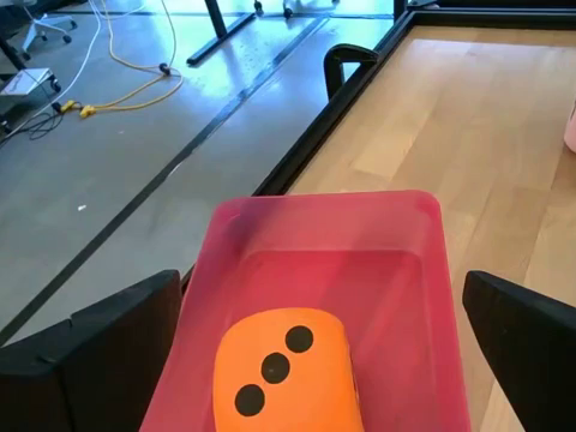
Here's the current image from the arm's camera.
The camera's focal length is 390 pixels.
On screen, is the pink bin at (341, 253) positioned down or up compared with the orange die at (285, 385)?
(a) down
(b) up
b
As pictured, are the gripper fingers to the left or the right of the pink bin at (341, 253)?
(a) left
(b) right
a
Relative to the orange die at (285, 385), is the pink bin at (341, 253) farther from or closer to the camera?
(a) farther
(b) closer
a
